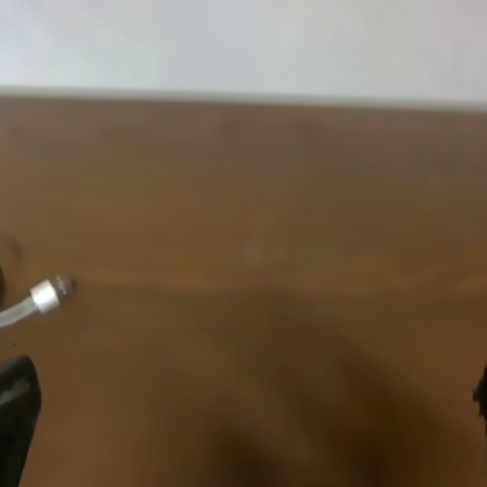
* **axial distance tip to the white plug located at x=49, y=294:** 0.186 metres.
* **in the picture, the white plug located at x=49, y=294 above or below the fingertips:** Above.
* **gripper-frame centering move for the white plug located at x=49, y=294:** Left: 0.139 metres, then down: 0.087 metres.
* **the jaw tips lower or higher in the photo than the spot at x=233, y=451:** Higher.
